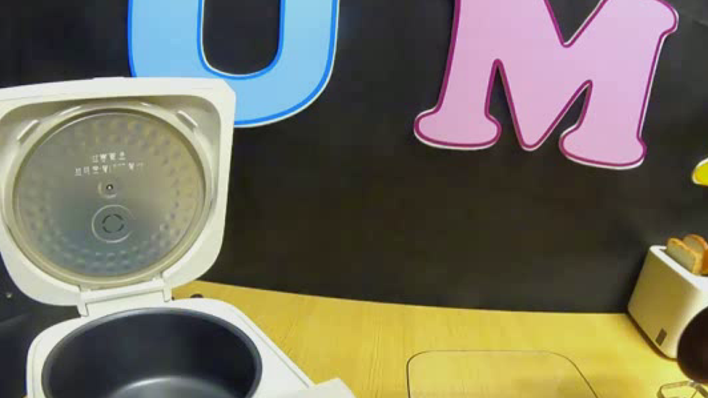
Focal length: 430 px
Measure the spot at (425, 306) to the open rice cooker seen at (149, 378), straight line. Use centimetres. 49.0 centimeters
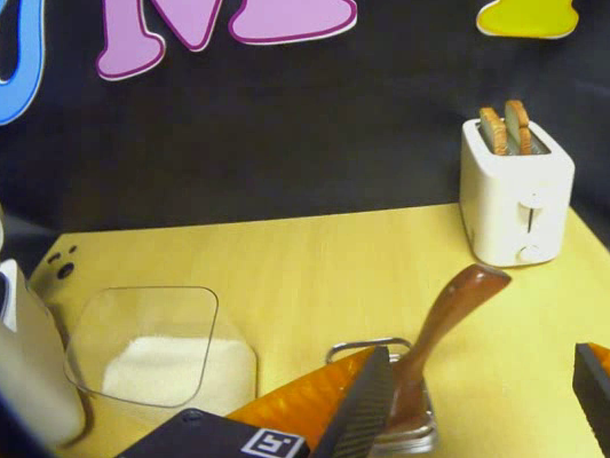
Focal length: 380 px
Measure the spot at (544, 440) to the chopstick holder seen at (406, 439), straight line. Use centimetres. 14.0 centimeters
